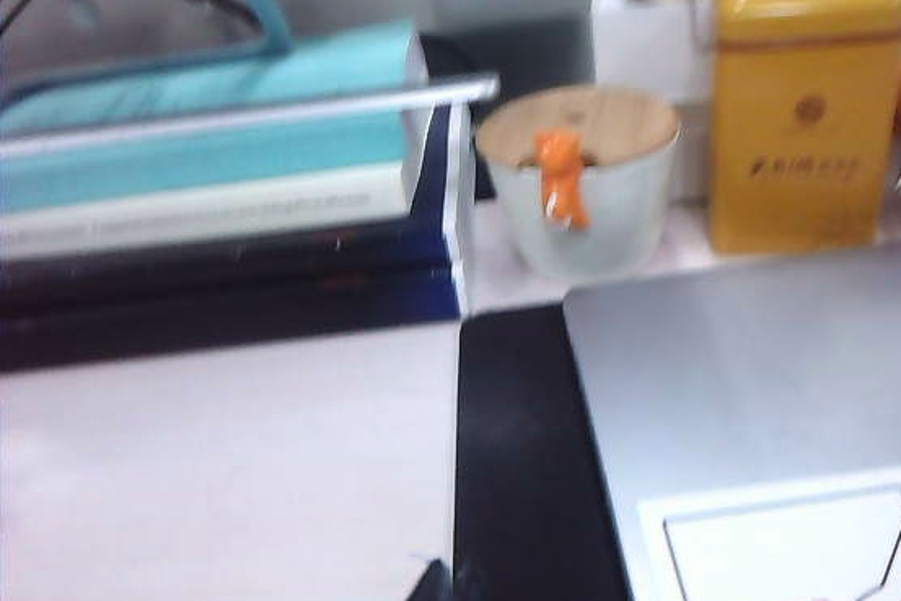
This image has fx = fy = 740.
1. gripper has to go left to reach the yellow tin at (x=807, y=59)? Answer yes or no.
No.
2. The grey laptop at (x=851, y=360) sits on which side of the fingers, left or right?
Right.
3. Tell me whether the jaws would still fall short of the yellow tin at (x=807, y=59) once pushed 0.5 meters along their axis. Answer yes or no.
No.
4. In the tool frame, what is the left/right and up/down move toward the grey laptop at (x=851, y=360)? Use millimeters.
Right 133 millimeters and down 100 millimeters.
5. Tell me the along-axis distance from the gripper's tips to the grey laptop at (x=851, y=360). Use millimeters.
176 millimeters.
